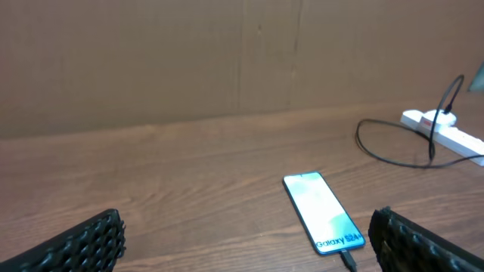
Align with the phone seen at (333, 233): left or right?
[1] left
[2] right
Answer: 2
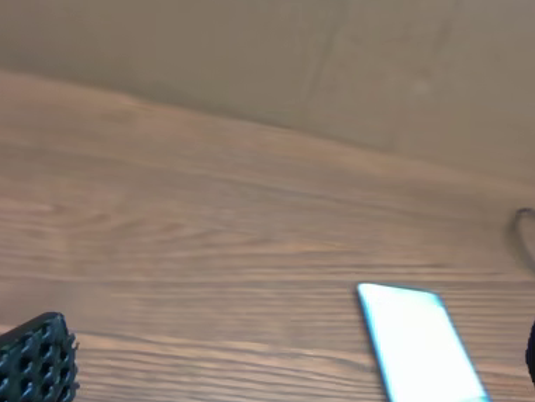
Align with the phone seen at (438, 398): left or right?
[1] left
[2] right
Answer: 2
